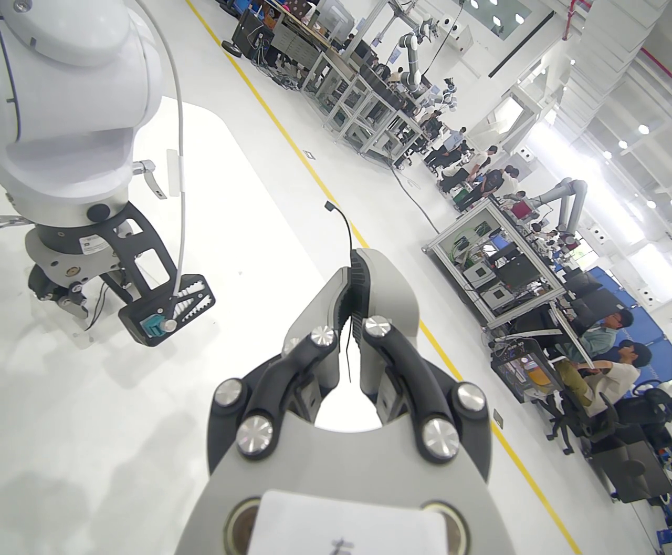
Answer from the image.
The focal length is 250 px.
Operator: I need to know: is the spot at (570, 444) nearer the camera than the spot at (385, 91) is?
(A) No
(B) Yes
Robot: (B)
Operator: Please compute the straight-line distance between the spot at (570, 444) and the spot at (364, 213).
(A) 2.25m
(B) 3.19m
Robot: (B)
Operator: How far does the spot at (234, 23) lie from the point of view of this shot?
(A) 0.79m
(B) 1.74m
(C) 3.82m
(D) 0.36m
Robot: (C)
Operator: Compute the depth of the spot at (462, 371) in camera coordinates.
(A) 2.08m
(B) 0.65m
(C) 3.72m
(D) 1.17m
Robot: (A)
Operator: Tell me if the spot at (387, 299) is beyond 0.06m from the camera.
(A) No
(B) Yes
Robot: (B)
